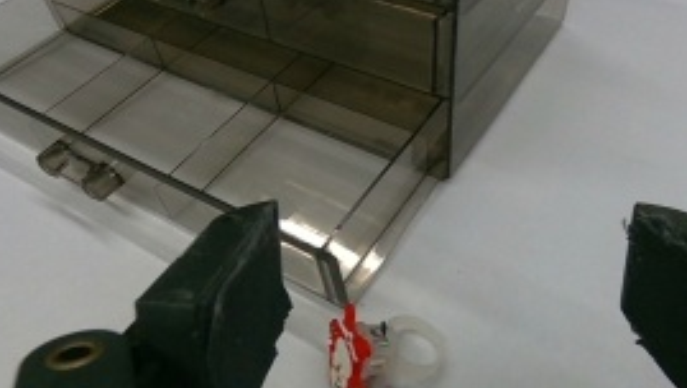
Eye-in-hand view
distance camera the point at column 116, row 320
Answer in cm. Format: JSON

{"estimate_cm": 18.7}

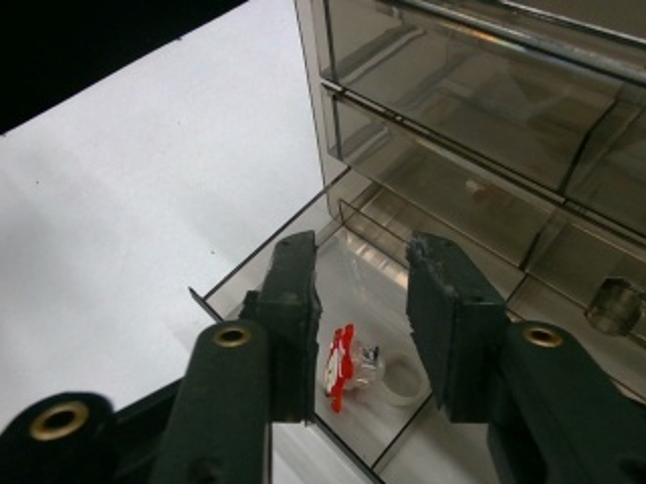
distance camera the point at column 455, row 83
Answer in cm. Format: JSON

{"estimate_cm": 10.2}

